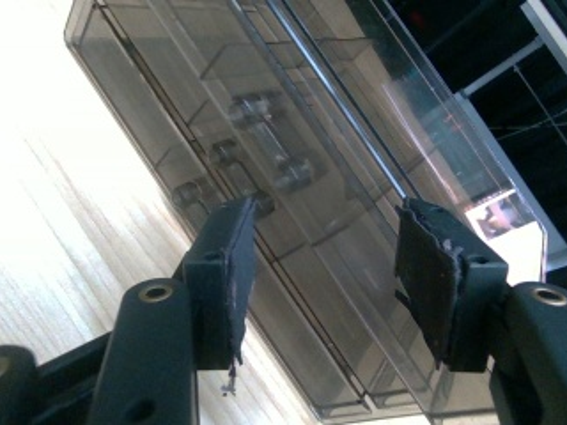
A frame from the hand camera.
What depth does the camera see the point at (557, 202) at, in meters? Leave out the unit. 1.638
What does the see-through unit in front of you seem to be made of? Clear, tinted plastic
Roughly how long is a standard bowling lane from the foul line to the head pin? It's about 18 metres, or 60 feet.
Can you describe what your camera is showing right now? My two black gripper fingers are open in front of a see-through, smoky-tinted unit that looks like a set of drawers, standing on a pale wood-grain surface. The view is tilted, and the top right corner is dark with some pale bars.
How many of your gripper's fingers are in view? Two
